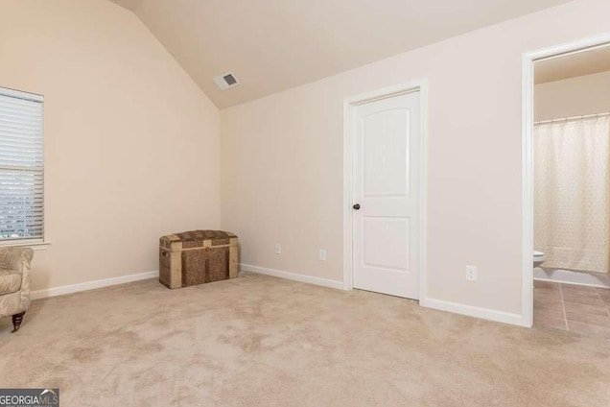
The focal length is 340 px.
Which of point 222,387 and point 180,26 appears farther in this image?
point 180,26

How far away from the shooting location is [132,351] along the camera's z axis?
78.0 inches

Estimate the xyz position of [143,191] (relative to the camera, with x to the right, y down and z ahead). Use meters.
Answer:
(-1.87, -0.14, 3.94)

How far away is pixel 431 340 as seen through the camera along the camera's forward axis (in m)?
2.15

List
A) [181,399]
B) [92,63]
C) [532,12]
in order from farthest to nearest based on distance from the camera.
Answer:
[92,63]
[532,12]
[181,399]

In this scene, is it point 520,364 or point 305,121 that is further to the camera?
point 305,121

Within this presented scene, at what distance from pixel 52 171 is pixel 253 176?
2.06 meters

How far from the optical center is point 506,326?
238 cm

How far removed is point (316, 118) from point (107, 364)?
2.81 meters

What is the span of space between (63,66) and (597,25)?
4.38 metres

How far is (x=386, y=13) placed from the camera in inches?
106

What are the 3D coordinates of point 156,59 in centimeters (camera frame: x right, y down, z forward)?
(-175, -170, 403)

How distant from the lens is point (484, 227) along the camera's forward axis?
257 centimetres

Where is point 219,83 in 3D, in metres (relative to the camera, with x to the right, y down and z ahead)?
(-1.06, -1.49, 4.20)

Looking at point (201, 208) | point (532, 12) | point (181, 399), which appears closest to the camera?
point (181, 399)

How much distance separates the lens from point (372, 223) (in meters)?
3.31

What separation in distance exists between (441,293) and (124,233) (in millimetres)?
3313

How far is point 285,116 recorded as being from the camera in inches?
155

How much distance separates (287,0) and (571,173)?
3437 millimetres

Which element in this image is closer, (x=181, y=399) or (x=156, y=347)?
(x=181, y=399)

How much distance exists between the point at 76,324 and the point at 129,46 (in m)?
2.97

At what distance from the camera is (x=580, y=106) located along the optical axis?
11.7 feet

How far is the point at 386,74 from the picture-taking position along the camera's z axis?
10.2ft
